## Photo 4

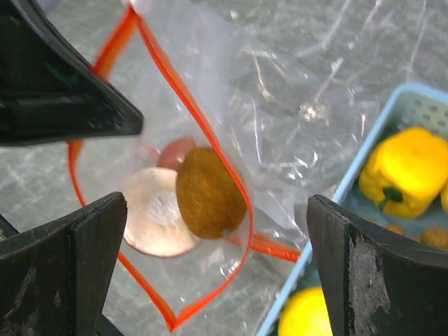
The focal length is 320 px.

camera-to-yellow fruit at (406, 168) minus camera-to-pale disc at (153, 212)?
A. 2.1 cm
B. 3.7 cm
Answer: B.
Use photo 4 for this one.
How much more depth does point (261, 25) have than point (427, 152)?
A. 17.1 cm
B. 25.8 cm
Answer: A.
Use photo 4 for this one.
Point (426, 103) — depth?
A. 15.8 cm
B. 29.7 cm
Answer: B.
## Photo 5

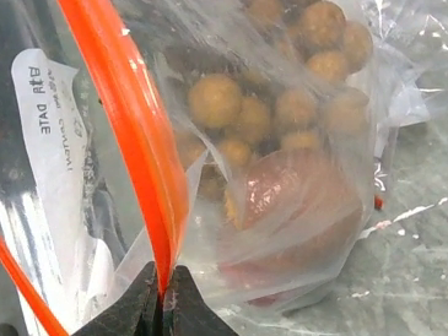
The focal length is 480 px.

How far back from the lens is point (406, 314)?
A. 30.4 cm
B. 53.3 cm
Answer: A.
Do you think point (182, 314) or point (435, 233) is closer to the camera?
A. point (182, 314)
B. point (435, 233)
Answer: A.
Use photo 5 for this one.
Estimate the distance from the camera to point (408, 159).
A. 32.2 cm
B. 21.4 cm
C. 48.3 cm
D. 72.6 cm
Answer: A.
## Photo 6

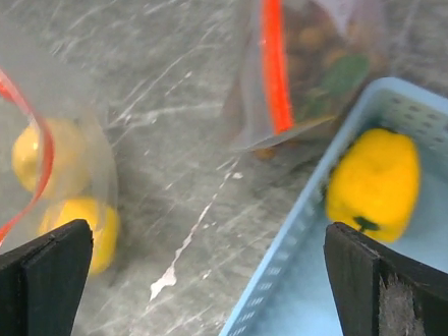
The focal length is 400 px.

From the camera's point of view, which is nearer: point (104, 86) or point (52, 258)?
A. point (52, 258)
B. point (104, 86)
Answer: A.
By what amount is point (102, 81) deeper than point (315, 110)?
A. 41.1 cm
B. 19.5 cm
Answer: B.
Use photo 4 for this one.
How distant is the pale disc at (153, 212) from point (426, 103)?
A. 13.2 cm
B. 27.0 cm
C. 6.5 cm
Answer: B.
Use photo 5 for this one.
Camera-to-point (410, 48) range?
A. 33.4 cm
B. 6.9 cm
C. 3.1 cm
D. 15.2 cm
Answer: A.
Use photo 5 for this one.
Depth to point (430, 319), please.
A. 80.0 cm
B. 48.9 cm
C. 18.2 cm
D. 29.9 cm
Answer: D.
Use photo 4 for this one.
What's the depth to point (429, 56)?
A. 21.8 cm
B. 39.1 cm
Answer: B.
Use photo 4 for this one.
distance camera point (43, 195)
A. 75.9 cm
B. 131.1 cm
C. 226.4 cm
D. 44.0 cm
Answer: D.
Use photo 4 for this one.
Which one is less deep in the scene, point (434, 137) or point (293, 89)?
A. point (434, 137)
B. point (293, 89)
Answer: A.
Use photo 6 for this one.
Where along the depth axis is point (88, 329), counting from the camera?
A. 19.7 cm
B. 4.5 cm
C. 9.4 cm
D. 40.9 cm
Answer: D.
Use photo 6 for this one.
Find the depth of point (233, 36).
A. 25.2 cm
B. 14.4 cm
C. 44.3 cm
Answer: C.
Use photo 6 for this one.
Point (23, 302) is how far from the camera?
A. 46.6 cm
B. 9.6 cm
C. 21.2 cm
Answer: B.
